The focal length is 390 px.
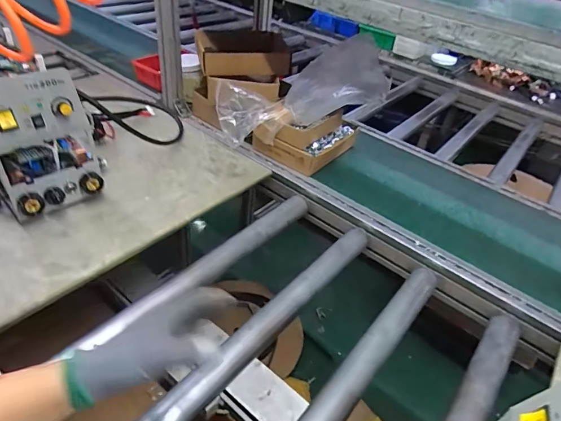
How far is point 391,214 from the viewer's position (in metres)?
0.895

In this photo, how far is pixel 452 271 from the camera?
72.9 cm

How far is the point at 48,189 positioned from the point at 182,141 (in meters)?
0.341

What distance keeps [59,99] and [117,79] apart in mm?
619

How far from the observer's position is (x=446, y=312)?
1.375 meters

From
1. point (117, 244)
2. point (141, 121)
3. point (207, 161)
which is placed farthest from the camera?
point (141, 121)

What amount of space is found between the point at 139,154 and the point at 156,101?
0.769ft

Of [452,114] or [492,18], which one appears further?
[452,114]

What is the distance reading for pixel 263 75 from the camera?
39.29 inches

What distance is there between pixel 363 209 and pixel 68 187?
1.868 feet

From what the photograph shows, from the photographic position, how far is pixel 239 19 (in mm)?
1903

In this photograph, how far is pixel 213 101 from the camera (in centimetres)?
94.5

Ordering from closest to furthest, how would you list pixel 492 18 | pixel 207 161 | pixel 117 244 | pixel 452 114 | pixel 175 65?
pixel 492 18 → pixel 117 244 → pixel 207 161 → pixel 175 65 → pixel 452 114

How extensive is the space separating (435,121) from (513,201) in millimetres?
798

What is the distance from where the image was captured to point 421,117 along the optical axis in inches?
51.46

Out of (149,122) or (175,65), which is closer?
(149,122)

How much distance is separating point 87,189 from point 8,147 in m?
0.147

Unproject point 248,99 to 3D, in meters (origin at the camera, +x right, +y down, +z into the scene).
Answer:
(-0.073, -0.251, 0.881)

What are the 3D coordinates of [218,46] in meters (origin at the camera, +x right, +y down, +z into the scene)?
(-0.170, -0.446, 1.066)

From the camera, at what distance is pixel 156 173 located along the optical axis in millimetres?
886

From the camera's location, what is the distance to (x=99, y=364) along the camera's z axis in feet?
1.208

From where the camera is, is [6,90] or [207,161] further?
[207,161]

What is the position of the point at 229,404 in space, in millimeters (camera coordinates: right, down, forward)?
(-91, 351, 710)
